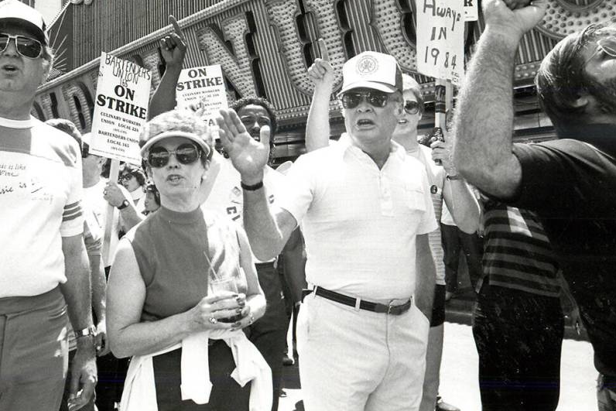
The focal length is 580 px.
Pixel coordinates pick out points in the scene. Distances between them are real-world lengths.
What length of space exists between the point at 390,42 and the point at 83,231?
620 cm

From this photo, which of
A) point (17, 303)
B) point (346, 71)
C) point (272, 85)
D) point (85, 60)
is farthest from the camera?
point (85, 60)

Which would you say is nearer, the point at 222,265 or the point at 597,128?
the point at 597,128

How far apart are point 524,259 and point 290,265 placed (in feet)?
7.20

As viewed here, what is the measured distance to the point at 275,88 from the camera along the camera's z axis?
32.5ft

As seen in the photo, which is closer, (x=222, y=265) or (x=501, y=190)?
(x=501, y=190)

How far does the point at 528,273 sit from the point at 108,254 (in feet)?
7.59

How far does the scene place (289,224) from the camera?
247cm

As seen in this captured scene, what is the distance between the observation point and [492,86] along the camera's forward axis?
56.0 inches

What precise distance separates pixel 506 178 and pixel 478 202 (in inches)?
71.8

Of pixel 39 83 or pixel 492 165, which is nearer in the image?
pixel 492 165

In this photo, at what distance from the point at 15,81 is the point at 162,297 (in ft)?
3.41

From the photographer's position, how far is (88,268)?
2.55 m

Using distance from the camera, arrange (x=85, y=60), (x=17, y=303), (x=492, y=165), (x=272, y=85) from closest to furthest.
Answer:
(x=492, y=165)
(x=17, y=303)
(x=272, y=85)
(x=85, y=60)

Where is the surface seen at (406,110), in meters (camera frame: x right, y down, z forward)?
(0.62, -0.60, 3.66)

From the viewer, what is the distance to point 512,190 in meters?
1.47

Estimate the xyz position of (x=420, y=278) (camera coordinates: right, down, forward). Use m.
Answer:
(0.55, 0.35, 2.84)

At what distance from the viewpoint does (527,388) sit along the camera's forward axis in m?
2.69

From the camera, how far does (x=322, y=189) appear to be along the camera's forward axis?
2.57 meters

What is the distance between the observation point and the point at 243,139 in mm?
2033

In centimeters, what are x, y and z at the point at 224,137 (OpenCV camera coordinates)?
(-29, -24, 201)

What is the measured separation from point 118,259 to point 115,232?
2.26 metres

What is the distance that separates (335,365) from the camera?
244 cm
